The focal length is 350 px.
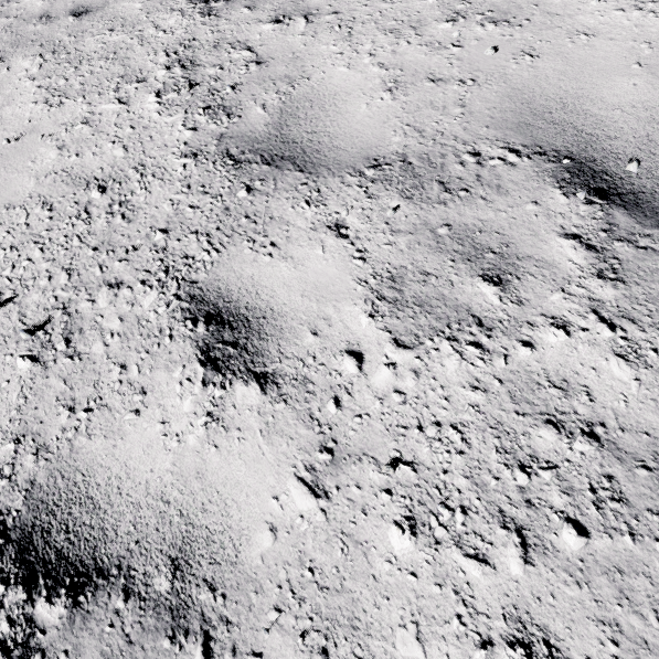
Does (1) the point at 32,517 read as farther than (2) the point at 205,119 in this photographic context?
No

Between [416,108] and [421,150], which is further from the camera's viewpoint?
[416,108]

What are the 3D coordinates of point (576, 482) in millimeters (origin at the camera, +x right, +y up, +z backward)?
(845, -525, -1178)

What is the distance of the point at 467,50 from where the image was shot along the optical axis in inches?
90.1

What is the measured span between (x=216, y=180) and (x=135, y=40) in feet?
6.46

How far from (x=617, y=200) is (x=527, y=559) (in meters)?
1.61

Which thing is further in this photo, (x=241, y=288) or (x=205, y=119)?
(x=205, y=119)

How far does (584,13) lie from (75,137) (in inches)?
136

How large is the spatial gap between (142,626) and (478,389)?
57.1 inches

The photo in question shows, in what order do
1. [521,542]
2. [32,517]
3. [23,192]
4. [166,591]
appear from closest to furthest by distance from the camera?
[521,542] → [166,591] → [32,517] → [23,192]

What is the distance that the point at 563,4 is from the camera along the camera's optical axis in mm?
2352

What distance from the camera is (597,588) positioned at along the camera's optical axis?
1.05 meters

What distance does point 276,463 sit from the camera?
1.35 meters

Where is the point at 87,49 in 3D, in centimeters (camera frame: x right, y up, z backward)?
(-201, 233, -304)

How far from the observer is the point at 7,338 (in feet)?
5.94

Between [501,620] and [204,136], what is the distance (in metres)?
2.80

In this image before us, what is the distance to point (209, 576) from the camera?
1215 mm

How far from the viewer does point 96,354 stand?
1691 mm

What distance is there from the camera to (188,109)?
246 cm

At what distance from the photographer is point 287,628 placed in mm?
1118

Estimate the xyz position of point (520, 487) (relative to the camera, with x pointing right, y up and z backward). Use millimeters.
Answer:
(662, -548, -1198)

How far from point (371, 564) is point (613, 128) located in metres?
2.36

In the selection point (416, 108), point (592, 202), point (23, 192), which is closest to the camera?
point (592, 202)
